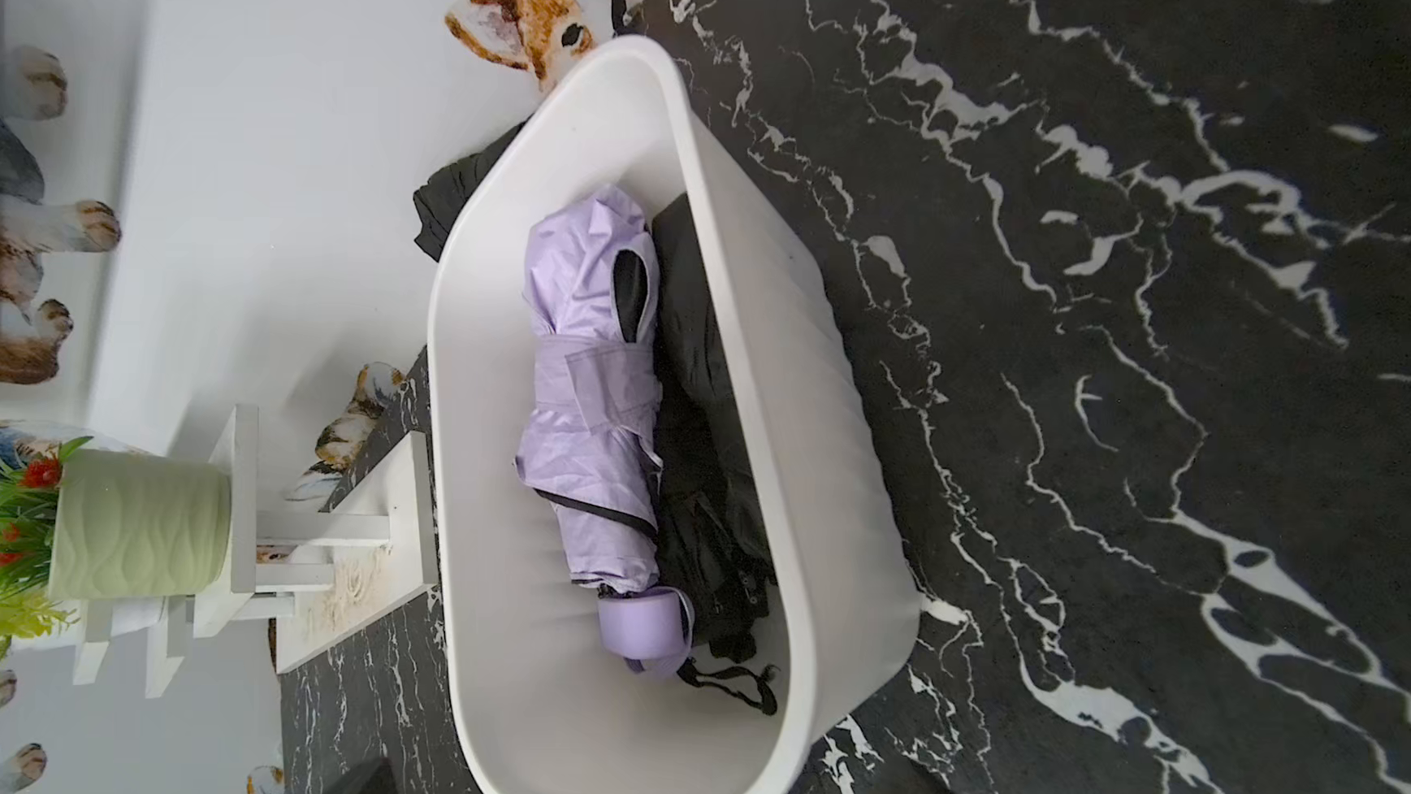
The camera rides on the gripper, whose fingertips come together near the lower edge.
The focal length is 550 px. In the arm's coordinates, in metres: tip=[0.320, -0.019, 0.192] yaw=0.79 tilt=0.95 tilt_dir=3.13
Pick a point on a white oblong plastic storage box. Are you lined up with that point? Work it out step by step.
White oblong plastic storage box: at (603, 752)
Going straight down, the gripper lands at: (777, 735)
Gap right in the picture ~ -0.100 m
Gap up in the picture ~ -0.031 m
Picture right, in the arm's axes = (cos(yaw), sin(yaw)) = (cos(0.79), sin(0.79)) = (0.704, 0.710)
Picture up, in the arm's axes = (-sin(yaw), cos(yaw)) = (-0.710, 0.704)
Move = gap right * picture right + gap up * picture up = -0.100 * (0.704, 0.710) + (-0.031) * (-0.710, 0.704) = (-0.048, -0.093) m
New position = tip + move = (0.320, -0.019) + (-0.048, -0.093) = (0.272, -0.112) m
Distance to move = sqrt((-0.048)**2 + (-0.093)**2) = 0.105 m
Lined up (within 0.02 m)? 0.105 >= 0.02, so no
